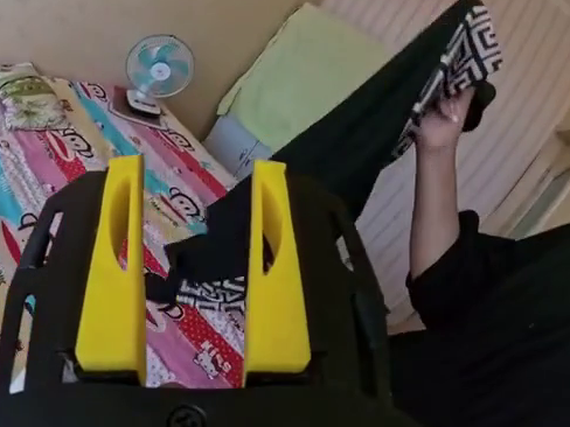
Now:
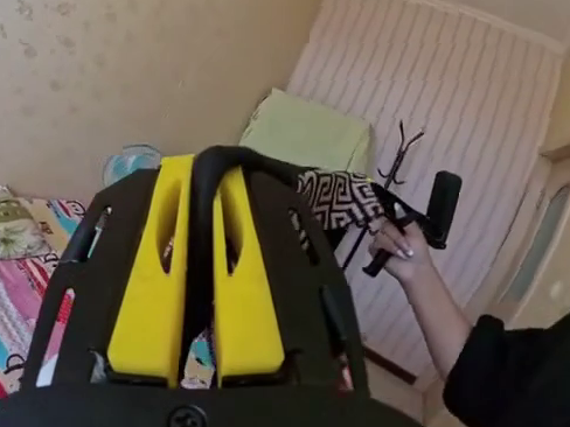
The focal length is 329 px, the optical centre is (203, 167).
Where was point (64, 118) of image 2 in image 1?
[97, 2]
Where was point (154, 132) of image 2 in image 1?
[183, 24]
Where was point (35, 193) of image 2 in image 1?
[59, 72]
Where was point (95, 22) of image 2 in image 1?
out of view
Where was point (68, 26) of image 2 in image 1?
out of view
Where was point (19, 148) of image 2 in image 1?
[48, 28]
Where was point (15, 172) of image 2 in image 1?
[42, 49]
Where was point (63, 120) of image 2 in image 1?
[95, 4]
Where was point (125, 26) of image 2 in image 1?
out of view
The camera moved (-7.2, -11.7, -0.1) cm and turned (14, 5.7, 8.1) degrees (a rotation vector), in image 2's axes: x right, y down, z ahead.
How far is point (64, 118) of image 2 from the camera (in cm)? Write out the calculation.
In image 1: (97, 2)
Lens distortion: too large to triangulate
Estimated depth ≈ 163.1 cm
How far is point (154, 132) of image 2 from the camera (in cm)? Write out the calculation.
In image 1: (183, 24)
Lens distortion: too large to triangulate
Estimated depth ≈ 213.1 cm
